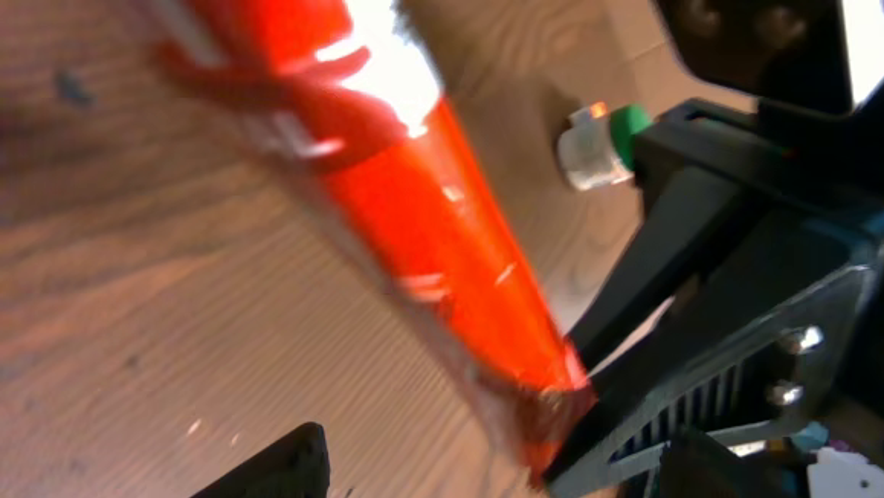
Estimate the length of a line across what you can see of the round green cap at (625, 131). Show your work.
Physical span ≈ 5.3 cm
Edges: (617, 153), (635, 106)
Apparent span = √((635 − 617)² + (153 − 106)²) = 50 px
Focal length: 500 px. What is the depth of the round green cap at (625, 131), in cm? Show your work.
Depth = focal length × physical span ÷ apparent span = 500 × 5.3 ÷ 50 = 53.0 cm
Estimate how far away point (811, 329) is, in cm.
10.2
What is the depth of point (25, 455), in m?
0.162
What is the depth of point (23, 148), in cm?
17.8
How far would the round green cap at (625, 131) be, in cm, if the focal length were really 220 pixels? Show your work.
Depth = focal length × physical span ÷ apparent span = 220 × 5.3 ÷ 50 = 23.3 cm
